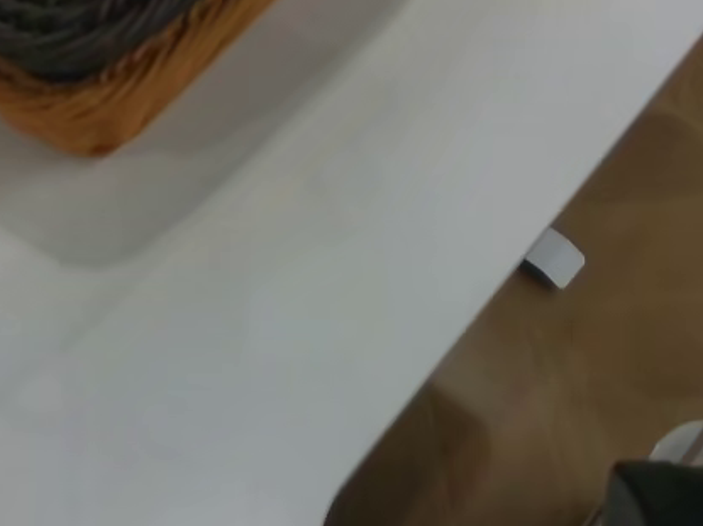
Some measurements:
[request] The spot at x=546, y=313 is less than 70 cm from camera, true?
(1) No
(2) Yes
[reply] 1
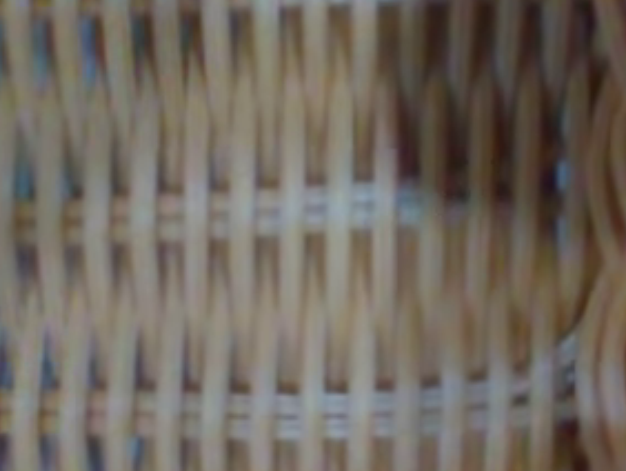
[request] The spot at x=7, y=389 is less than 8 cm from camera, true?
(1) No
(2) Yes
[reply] 1
